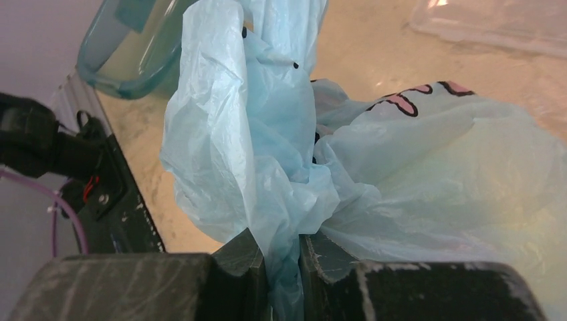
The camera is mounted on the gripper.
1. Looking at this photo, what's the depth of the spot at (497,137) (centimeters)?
Maybe 15.7 cm.
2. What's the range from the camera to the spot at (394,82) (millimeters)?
The spot at (394,82) sits about 281 mm away.
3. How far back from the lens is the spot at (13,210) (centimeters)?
Depth: 55.8 cm.
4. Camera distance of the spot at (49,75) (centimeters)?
About 60.0 cm.
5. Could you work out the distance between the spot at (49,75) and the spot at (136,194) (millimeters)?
Around 415 mm, point to point.
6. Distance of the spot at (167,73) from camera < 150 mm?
no
